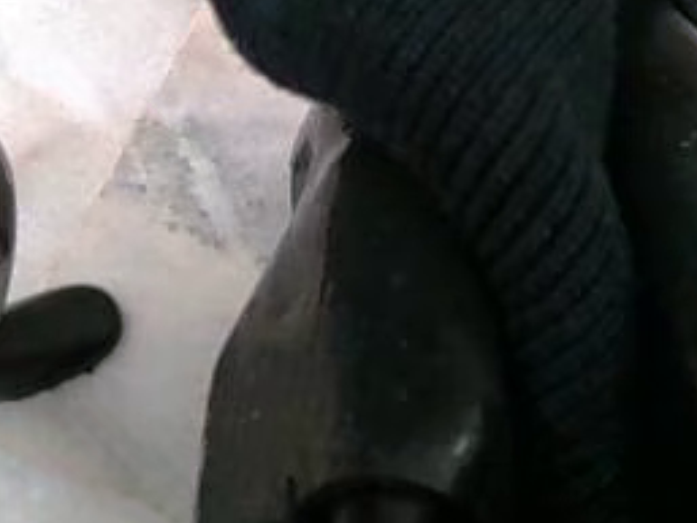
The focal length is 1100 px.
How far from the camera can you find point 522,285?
0.187 feet

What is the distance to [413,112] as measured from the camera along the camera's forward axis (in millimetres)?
59

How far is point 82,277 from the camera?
34.31 inches

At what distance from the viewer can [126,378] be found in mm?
851

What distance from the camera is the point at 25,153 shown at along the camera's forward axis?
2.963 ft

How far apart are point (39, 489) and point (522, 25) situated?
0.822 m

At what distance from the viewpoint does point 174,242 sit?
0.885 metres

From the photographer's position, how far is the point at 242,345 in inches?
2.48

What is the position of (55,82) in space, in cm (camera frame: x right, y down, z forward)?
(-24.7, -15.2, 92.5)

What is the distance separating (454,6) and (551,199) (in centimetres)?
1.2

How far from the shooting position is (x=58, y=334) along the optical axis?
0.825 metres

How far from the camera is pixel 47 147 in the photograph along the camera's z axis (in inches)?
35.62

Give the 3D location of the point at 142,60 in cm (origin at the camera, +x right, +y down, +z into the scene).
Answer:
(-17.7, -17.3, 93.5)

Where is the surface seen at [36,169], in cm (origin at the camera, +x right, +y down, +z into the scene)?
(-25.4, -7.6, 89.9)
